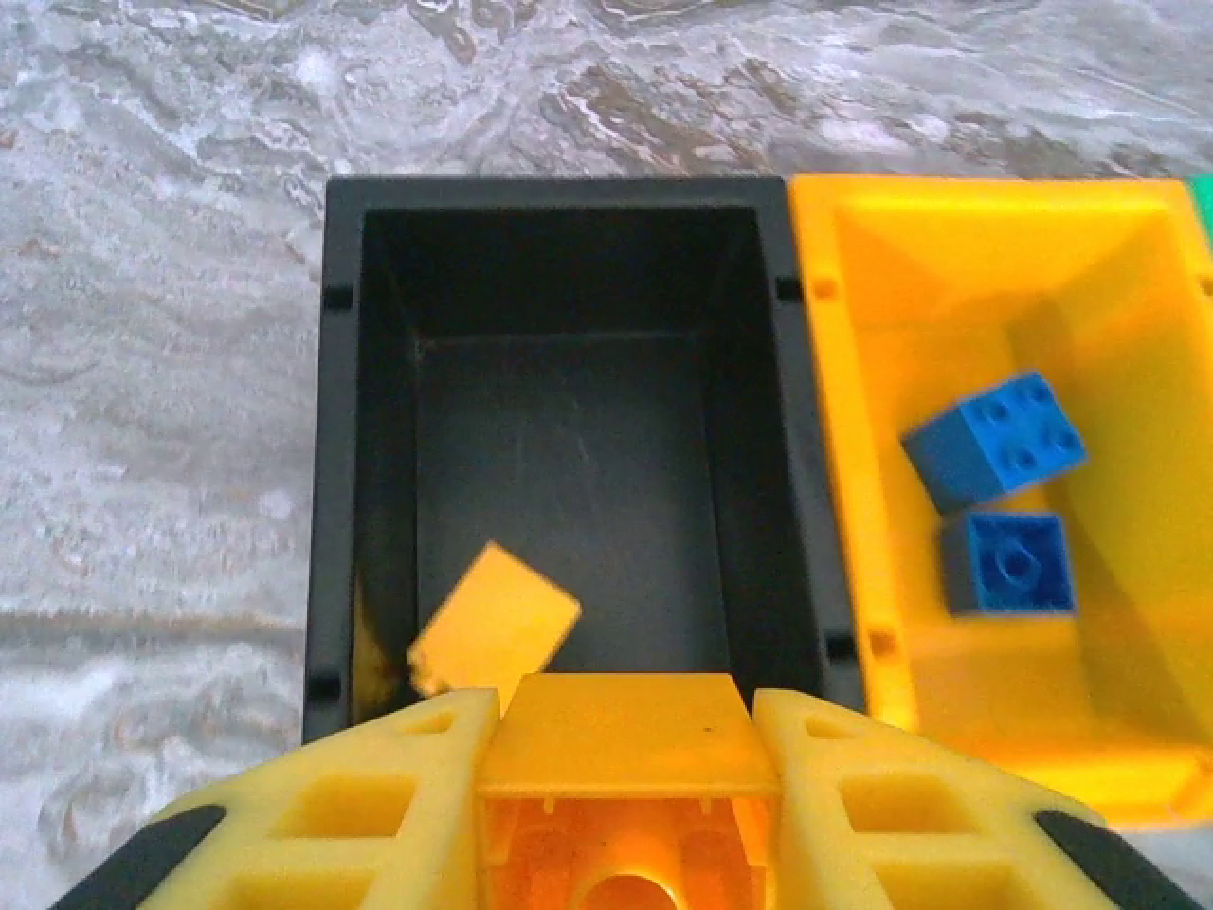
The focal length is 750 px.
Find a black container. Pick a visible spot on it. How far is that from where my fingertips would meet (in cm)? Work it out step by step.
Where the fingertips would meet: at (626, 735), depth ~ 9.3 cm
Black container: at (565, 370), depth ~ 26.0 cm
Forward = object depth - fingertip depth = 26.0 - 9.3 = 16.7 cm
Right of the fingertips ~ -1.9 cm
Down from the fingertips ~ -6.5 cm
Distance = sqrt(forward**2 + right**2 + down**2) = sqrt(16.7**2 + (-1.9)**2 + (-6.5)**2) = 18.0 cm
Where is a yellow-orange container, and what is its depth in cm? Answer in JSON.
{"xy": [944, 285], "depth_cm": 24.3}
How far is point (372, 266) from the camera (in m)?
0.192
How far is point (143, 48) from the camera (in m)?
0.281
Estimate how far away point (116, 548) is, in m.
0.231
